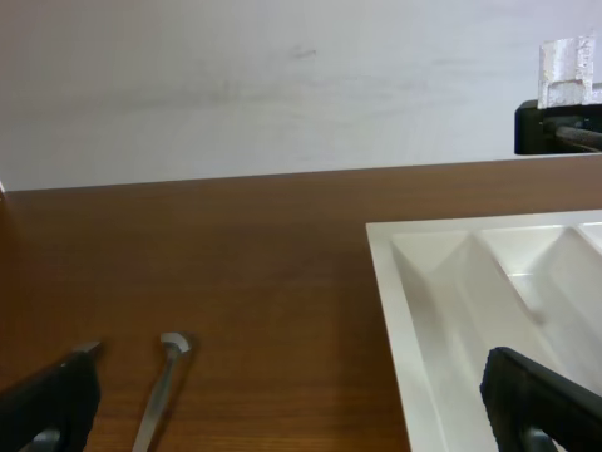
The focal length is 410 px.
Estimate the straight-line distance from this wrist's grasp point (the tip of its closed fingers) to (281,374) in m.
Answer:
0.221

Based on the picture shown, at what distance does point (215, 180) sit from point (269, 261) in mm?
245

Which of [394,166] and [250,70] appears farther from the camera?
[394,166]

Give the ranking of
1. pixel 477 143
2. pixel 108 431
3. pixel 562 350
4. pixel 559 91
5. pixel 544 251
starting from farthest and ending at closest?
pixel 477 143, pixel 544 251, pixel 562 350, pixel 108 431, pixel 559 91

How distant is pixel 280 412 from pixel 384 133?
426mm

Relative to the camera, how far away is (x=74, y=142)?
605mm

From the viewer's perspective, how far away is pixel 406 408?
21.6cm

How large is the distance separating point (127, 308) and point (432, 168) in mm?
443

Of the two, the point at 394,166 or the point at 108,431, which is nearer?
the point at 108,431

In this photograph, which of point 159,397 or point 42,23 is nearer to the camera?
point 159,397

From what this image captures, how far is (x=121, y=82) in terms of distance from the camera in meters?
0.562

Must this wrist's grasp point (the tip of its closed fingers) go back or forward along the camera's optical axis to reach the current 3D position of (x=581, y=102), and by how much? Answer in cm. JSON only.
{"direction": "forward", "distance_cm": 8.8}

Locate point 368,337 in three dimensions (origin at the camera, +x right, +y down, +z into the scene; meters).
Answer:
(0.054, 0.089, 0.328)

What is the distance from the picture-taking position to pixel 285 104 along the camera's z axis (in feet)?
1.872

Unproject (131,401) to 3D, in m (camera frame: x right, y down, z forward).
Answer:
(-0.123, 0.127, 0.291)

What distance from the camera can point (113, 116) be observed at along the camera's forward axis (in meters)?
0.585

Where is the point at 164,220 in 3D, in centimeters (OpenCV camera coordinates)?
(-17.7, -0.7, 52.4)

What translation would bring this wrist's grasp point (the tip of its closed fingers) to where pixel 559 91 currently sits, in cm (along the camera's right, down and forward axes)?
(12.0, -9.5, 9.0)

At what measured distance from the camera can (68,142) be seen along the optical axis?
605 mm

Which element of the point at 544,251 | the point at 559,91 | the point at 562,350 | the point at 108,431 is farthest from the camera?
the point at 544,251

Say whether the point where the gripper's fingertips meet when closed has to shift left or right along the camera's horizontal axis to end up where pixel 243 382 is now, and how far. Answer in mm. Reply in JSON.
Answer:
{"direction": "left", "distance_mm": 40}

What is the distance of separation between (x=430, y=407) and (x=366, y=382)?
0.079 metres

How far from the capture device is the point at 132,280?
1.373 feet

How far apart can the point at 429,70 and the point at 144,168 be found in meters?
0.435

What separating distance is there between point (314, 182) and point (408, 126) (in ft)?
0.509

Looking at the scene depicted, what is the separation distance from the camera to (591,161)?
1.864ft

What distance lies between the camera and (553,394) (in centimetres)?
7.2
